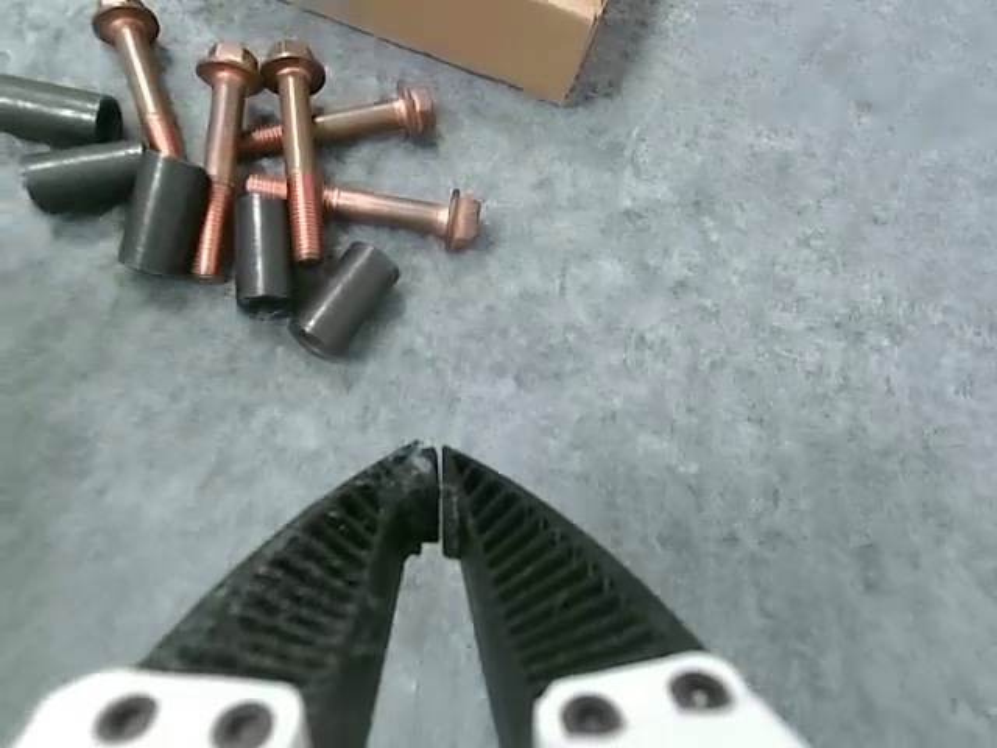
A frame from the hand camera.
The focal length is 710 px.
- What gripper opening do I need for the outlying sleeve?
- 1.7 centimeters
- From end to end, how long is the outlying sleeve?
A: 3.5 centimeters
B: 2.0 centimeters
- A
